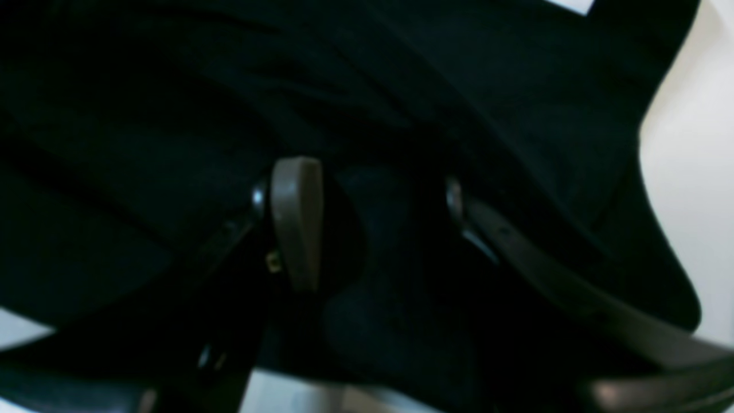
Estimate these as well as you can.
How far from the camera would you say the spot at column 724, row 261 is?

5.1 inches

How far from the camera would you say the spot at column 703, row 263 is?

5.1 inches

How far from the camera would you say the spot at column 725, row 293 is?

5.0 inches

How far from the camera would you say the spot at column 721, row 228 is?

5.1 inches

